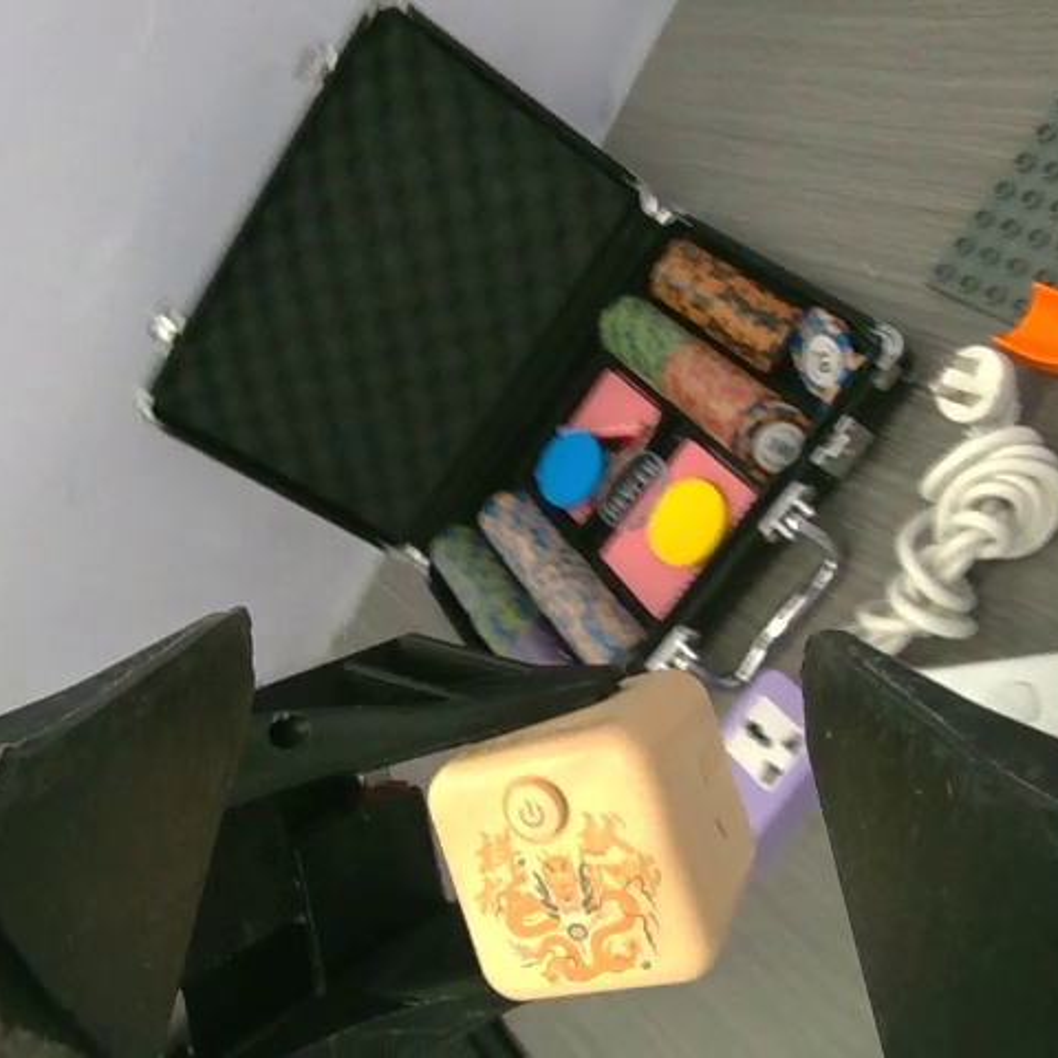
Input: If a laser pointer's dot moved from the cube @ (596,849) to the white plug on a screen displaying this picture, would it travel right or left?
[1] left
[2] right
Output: 2
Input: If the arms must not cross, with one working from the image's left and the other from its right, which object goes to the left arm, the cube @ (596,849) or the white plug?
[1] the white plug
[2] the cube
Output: 2
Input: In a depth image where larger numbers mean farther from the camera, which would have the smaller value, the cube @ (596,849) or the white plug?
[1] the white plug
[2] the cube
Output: 2
